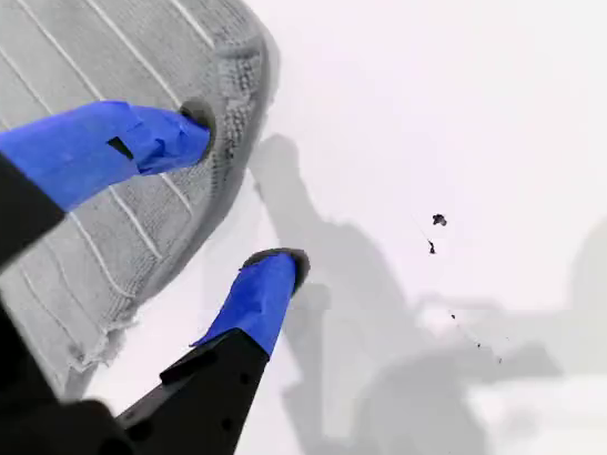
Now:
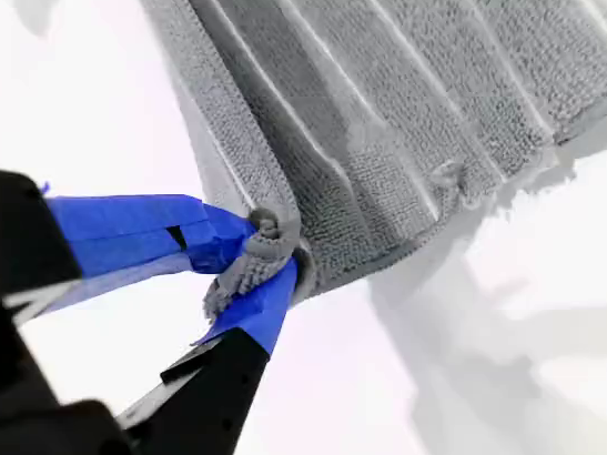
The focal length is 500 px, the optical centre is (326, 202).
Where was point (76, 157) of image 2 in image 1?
out of view
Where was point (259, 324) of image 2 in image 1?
on the gripper
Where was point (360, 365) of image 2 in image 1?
out of view
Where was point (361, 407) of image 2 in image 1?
out of view
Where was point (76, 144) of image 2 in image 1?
out of view
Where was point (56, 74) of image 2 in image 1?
out of view
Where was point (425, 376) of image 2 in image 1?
out of view
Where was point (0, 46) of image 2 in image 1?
out of view
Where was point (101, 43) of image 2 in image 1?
out of view
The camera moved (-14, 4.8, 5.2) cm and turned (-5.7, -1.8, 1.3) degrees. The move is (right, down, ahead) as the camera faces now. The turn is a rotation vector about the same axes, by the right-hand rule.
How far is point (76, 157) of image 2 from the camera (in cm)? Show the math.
Same point in image 1: out of view, so can't triangulate
Estimated depth ≈ 29.5 cm
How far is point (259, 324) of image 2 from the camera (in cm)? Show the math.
Same point in image 1: it moves with the camera, so can't triangulate
Estimated depth ≈ 10.7 cm
